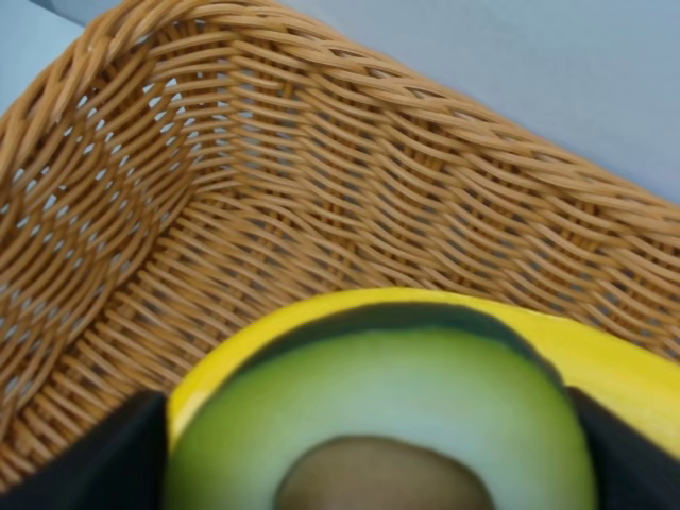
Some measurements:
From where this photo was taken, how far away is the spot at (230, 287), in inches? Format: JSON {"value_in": 8.4}
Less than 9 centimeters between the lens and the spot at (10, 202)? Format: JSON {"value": false}
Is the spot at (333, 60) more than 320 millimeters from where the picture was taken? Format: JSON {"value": false}
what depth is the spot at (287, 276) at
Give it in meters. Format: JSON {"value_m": 0.215}
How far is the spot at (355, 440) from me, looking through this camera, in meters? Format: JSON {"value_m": 0.098}
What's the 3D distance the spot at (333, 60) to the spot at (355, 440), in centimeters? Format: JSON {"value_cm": 12.6}
